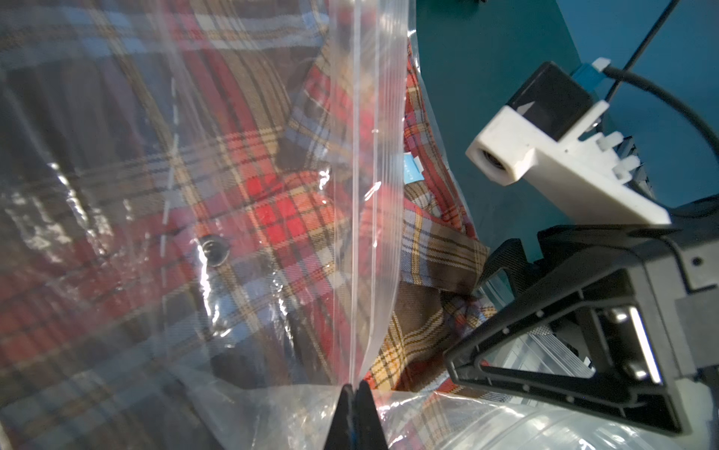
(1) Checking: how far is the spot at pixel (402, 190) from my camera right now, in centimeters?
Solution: Approx. 17.8 cm.
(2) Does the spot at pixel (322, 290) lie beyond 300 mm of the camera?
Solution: No.
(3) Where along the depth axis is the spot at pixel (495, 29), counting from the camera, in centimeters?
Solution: Approx. 27.6 cm.
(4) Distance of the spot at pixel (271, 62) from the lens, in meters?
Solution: Approx. 0.136 m.
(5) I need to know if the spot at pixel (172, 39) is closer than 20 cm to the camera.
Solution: Yes.
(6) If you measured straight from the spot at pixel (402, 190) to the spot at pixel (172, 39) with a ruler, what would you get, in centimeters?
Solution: Approx. 14.3 cm.
